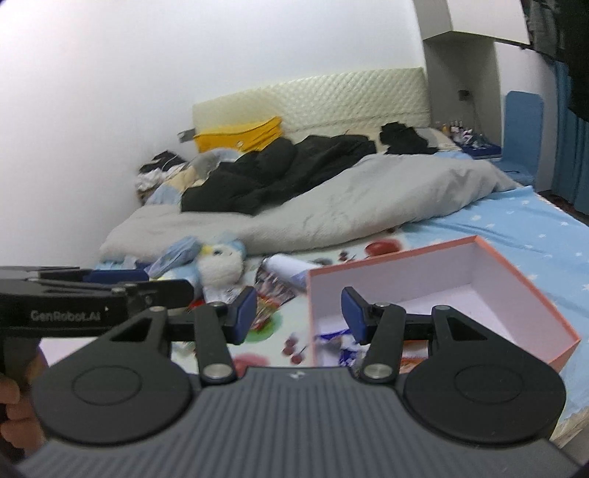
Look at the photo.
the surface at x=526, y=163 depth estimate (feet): 4.2
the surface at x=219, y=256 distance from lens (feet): 2.0
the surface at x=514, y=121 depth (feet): 4.2
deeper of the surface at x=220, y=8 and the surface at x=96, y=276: surface at x=220, y=8
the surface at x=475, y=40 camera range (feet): 4.2
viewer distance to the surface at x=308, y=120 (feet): 6.2
